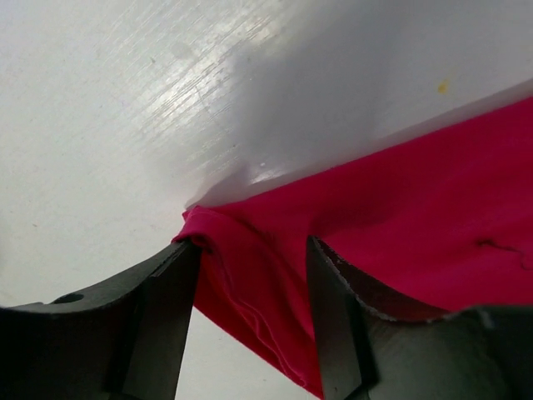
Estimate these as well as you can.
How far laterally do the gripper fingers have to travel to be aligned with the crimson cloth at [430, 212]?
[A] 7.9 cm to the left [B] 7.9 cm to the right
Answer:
[B] 7.9 cm to the right
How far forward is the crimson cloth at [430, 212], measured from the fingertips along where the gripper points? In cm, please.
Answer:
0.8 cm.
